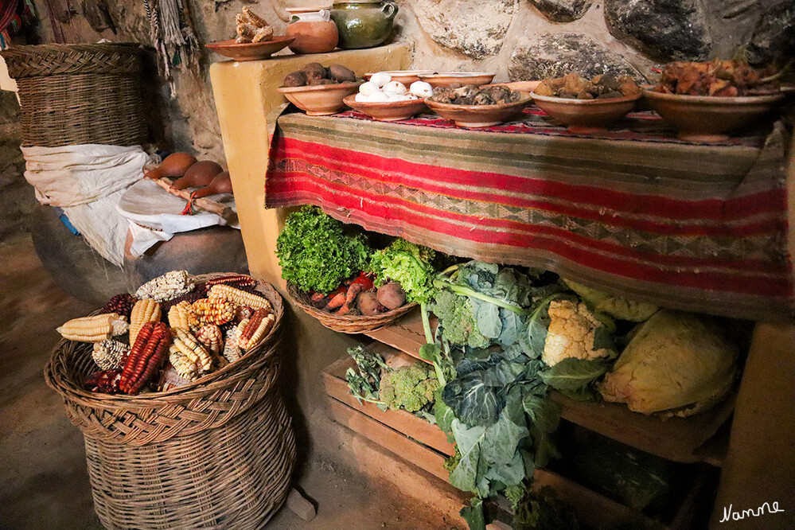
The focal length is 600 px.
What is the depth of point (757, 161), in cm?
84.1
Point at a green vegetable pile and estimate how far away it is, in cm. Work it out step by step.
Location: (319, 251)
Endpoints: (278, 235), (364, 268)
Span in pixels = sqrt((364 - 278)**2 + (268 - 235)**2) = 92 px
True span ~ 22.5 cm
Depth = focal length * true span / span in pixels = 600 * 22.5 / 92 = 146.7 cm
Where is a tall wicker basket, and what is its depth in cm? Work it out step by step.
Location: (185, 442)
Endpoints: (85, 437), (293, 446)
Span in pixels = sqrt((293 - 85)**2 + (446 - 437)**2) = 208 px
True span ~ 47.6 cm
Depth = focal length * true span / span in pixels = 600 * 47.6 / 208 = 137.3 cm
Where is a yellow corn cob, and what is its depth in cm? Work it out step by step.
Location: (94, 328)
Endpoints: (58, 332), (126, 323)
Span in pixels = sqrt((126 - 58)**2 + (332 - 323)**2) = 69 px
True span ~ 16.8 cm
Depth = focal length * true span / span in pixels = 600 * 16.8 / 69 = 146.1 cm
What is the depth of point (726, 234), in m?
0.870
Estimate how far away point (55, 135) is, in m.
2.256
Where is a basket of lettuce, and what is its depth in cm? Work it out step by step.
Location: (349, 273)
Endpoints: (276, 247), (429, 300)
Span in pixels = sqrt((429 - 276)**2 + (300 - 247)**2) = 162 px
True span ~ 39.3 cm
Depth = focal length * true span / span in pixels = 600 * 39.3 / 162 = 145.6 cm
